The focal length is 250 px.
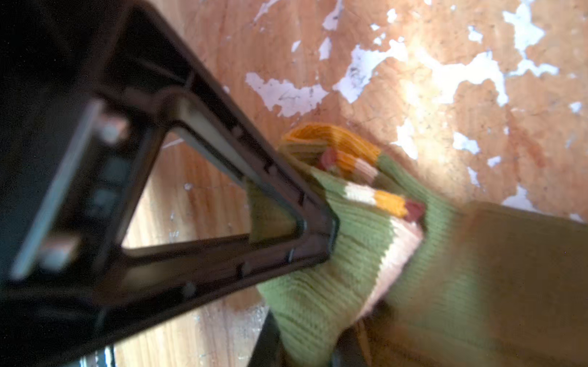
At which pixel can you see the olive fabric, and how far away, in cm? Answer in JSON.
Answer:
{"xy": [328, 294], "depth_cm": 8.1}

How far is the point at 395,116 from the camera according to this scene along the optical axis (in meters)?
0.099

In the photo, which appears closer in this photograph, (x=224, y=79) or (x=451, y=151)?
(x=451, y=151)

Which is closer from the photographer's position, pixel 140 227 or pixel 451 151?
pixel 451 151

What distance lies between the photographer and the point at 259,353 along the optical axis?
6.9 cm

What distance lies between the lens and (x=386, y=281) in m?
0.090

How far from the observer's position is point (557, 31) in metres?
0.083

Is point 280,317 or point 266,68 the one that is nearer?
point 280,317

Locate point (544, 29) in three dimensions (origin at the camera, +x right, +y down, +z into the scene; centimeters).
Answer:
(9.4, -5.4, 8.4)

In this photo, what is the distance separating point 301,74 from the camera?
4.22 inches

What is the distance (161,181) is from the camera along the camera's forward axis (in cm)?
12.8

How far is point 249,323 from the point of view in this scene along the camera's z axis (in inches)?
4.77

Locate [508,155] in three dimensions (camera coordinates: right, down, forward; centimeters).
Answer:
(8.3, -1.0, 9.0)

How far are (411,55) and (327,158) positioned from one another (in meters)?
0.053

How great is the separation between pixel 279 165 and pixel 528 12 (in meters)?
0.109

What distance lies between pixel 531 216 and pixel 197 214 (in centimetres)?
14.1

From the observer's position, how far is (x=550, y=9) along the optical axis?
0.083 meters

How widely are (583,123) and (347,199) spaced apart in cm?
9.0
